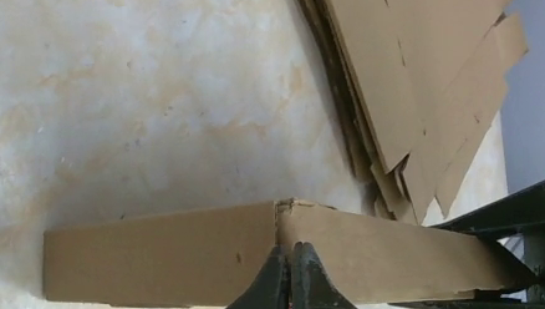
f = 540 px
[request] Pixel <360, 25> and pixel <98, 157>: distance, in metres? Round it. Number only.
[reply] 0.21
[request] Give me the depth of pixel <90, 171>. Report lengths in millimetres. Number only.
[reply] 253
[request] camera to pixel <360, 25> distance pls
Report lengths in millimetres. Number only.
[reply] 379
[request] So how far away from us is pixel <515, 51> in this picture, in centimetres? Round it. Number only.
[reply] 65
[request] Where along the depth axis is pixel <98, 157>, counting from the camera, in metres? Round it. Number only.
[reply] 0.26
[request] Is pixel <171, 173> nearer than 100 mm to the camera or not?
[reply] Nope
